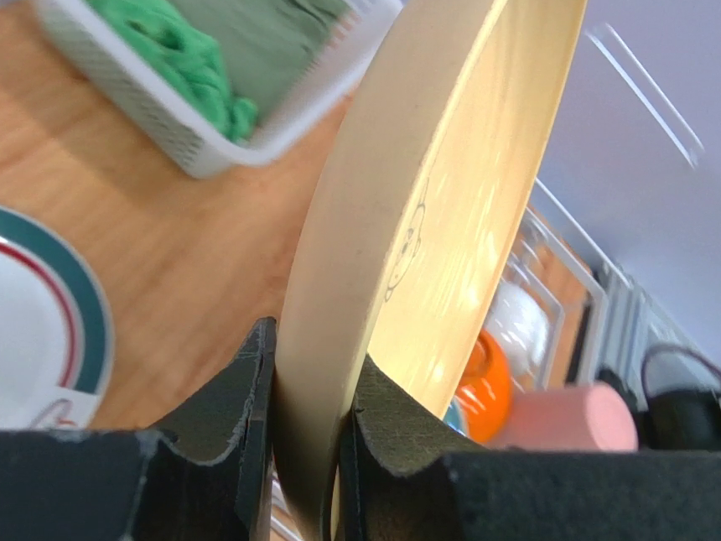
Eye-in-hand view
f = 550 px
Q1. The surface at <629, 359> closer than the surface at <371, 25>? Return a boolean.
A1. False

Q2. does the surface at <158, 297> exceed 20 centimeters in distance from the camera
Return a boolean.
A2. True

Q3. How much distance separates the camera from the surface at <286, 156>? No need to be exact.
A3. 57 centimeters.

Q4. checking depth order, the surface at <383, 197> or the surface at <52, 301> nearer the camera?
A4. The surface at <383, 197>.

